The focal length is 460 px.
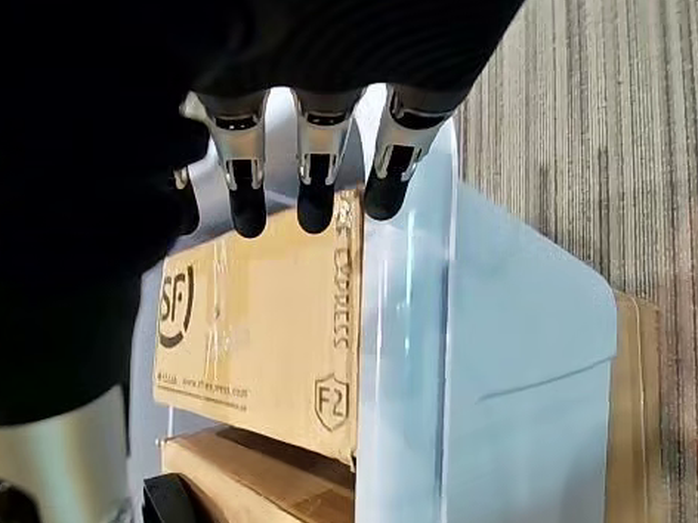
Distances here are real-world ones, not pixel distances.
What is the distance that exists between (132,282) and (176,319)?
361 millimetres

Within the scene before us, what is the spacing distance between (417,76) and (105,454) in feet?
0.250

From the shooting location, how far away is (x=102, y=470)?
0.063 meters

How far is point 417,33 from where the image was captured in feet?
0.237

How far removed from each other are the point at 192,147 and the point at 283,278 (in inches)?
8.57

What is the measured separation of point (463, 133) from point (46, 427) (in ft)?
2.311

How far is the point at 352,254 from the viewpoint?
234mm

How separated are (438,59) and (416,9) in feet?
0.035

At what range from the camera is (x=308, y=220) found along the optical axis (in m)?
0.167

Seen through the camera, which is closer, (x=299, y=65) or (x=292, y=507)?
(x=299, y=65)

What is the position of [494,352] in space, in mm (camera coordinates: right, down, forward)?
(56, 36, 190)

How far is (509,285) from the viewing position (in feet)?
0.659

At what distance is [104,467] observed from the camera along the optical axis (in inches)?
2.46

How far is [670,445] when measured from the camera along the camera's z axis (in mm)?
480

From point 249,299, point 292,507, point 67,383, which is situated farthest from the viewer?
point 249,299

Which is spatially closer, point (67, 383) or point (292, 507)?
point (67, 383)

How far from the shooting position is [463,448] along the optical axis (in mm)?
169

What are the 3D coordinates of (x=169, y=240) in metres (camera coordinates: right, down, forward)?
(-0.024, -0.003, 0.061)

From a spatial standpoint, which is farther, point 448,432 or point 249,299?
point 249,299

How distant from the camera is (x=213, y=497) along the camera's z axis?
0.927ft

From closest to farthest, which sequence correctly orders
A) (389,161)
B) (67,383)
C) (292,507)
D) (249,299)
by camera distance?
(67,383) < (389,161) < (292,507) < (249,299)

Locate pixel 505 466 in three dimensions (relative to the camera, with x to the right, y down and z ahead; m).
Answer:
(0.065, 0.087, 0.200)

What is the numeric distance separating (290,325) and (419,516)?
0.457 feet
